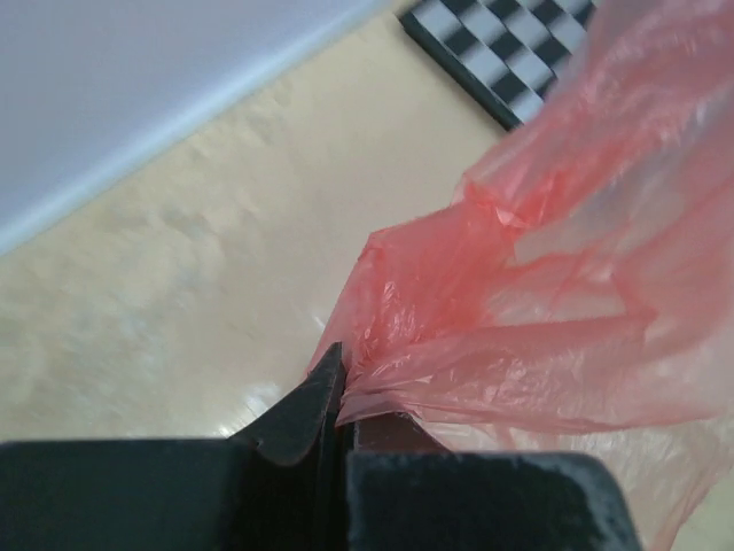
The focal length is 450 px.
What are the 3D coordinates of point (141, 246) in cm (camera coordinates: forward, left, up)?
(41.6, 21.8, 3.1)

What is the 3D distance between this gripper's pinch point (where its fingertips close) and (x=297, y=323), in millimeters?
277

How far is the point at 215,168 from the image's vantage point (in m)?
0.44

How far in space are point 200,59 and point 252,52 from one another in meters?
0.06

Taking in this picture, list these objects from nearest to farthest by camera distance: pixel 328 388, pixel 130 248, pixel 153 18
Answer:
pixel 328 388
pixel 153 18
pixel 130 248

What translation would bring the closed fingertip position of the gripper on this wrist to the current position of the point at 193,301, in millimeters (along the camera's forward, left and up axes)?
(262, 159, 4)

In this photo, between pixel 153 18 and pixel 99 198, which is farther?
pixel 99 198

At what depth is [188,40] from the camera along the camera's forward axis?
1.317 feet

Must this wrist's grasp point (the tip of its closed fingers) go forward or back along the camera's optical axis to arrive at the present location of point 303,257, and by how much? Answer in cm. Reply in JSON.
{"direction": "forward", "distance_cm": 28.2}

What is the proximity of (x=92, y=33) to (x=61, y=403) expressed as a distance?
30.2cm

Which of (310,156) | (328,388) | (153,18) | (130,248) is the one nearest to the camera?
(328,388)

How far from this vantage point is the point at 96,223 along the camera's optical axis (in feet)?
1.36

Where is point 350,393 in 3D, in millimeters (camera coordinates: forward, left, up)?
(100, 5, -25)

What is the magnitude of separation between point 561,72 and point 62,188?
1.710 ft

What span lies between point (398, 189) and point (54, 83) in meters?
0.30

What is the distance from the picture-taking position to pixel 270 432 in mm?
78

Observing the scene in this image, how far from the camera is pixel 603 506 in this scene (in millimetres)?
31

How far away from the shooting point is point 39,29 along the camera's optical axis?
0.31 meters

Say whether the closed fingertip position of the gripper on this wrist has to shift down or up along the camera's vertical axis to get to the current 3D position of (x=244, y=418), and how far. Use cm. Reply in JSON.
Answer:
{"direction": "down", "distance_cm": 9.9}

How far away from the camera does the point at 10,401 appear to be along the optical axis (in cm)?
37.6

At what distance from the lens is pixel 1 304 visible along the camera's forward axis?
15.41 inches

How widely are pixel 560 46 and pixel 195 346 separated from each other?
49.3 centimetres

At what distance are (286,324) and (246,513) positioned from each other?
1.263 ft

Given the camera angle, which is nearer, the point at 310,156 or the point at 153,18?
the point at 153,18

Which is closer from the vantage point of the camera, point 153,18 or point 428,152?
point 153,18

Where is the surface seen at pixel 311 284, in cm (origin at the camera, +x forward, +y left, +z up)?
(42.6, 6.0, -0.5)

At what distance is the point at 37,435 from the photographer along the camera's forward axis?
14.69 inches
